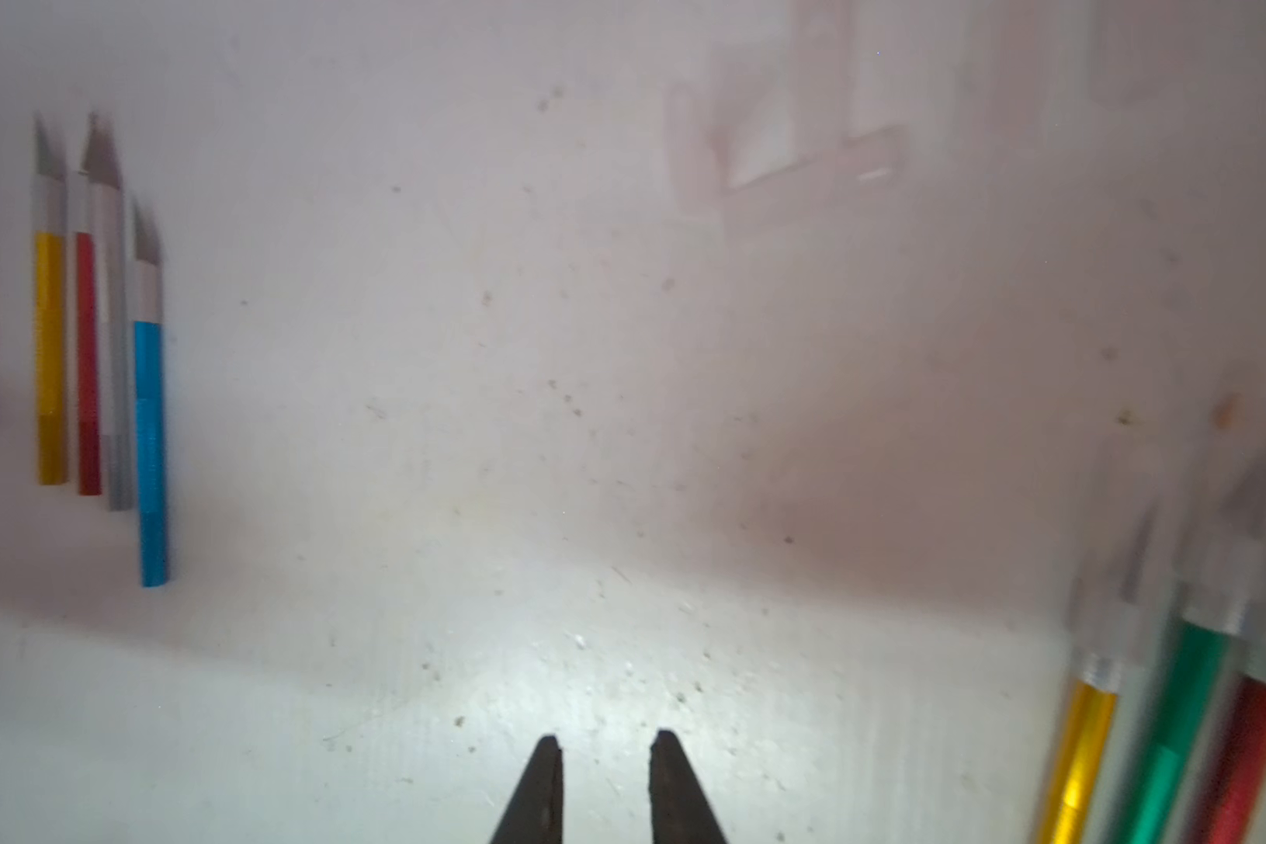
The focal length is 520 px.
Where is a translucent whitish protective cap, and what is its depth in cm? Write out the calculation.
Location: (1120, 596)
Edge pixels: (1103, 688), (1148, 437)
Size in pixels = √((1148 − 1103)² + (688 − 437)²) = 255 px
Physical size ≈ 5.8 cm
Distance from the camera = focal length × physical size / size in pixels = 520 × 5.8 / 255 = 11.8 cm
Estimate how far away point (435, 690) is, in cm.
17.7
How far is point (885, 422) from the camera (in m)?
0.138
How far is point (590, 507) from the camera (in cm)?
15.9
